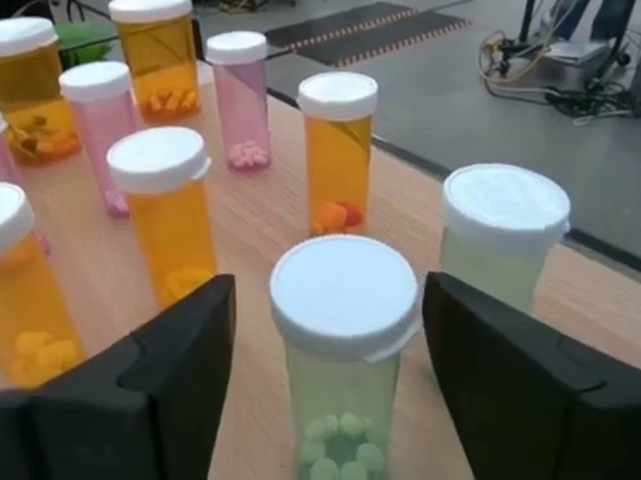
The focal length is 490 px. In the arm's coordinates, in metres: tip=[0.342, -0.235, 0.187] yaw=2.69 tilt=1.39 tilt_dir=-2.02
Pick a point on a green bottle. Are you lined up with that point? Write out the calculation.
Green bottle: at (343, 352)
Where the gripper would land, going straight down: (333, 294)
Offset right in the picture ~ -0.001 m
Offset up in the picture ~ -0.026 m
Picture right, in the arm's axes = (cos(yaw), sin(yaw)) = (cos(2.69), sin(2.69)) = (-0.900, 0.436)
Picture up, in the arm's axes = (-sin(yaw), cos(yaw)) = (-0.436, -0.900)
Move = offset right * picture right + offset up * picture up = -0.001 * (-0.900, 0.436) + (-0.026) * (-0.436, -0.900) = (0.012, 0.023) m
Target = tip + move = (0.342, -0.235) + (0.012, 0.023) = (0.354, -0.212) m
Distance to move = sqrt(0.012**2 + 0.023**2) = 0.026 m
Lined up (within 0.02 m)? 0.026 >= 0.02, so no
